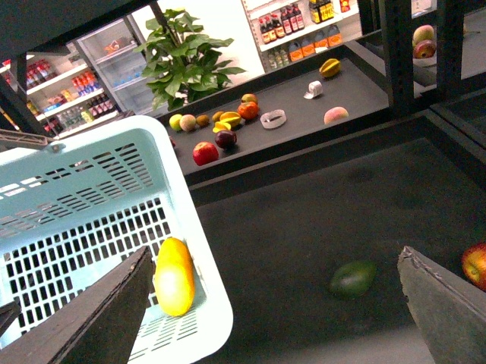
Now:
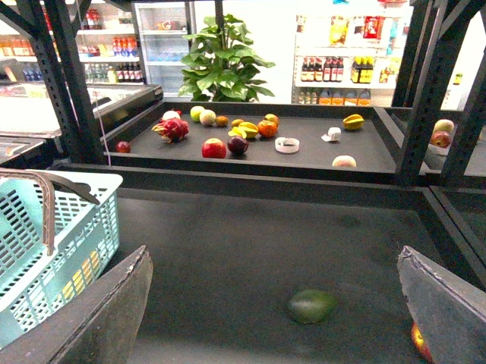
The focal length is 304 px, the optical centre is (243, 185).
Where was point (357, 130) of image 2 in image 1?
[336, 74]
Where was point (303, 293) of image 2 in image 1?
[341, 270]
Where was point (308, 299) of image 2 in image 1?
[349, 275]
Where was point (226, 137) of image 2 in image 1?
[212, 135]
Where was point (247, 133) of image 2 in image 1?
[231, 122]
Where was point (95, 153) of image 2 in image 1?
hidden
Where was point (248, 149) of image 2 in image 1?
[238, 138]
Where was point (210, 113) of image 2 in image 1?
[188, 117]
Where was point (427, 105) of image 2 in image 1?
[395, 26]
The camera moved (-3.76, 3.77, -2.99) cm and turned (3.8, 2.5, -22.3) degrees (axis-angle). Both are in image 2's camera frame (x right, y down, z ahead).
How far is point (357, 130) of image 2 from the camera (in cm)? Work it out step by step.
In image 1: (336, 74)
Lens distortion: small
Corrected for the turn = (336, 74) rotated by (-3.8, -2.5, 22.3) degrees = (351, 137)
Shift in y = 137 - 130 = 7 px, too small to triangulate
Depth: about 141.2 cm
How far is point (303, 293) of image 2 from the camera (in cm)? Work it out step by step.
In image 1: (341, 270)
Lens distortion: small
Corrected for the turn = (341, 270) rotated by (-3.8, -2.5, 22.3) degrees = (285, 320)
Shift in y = 320 - 293 = 27 px
Pixels from centre = 320 - 185 = 135 px
Depth = (focal length * move down - pixels from centre * move ahead) / shift = (304 * 3.77 - 135 * (-2.99)) / 27 = (1146.08 - (-403.65)) / 27 = 1549.73 / 27 = 57.4 cm
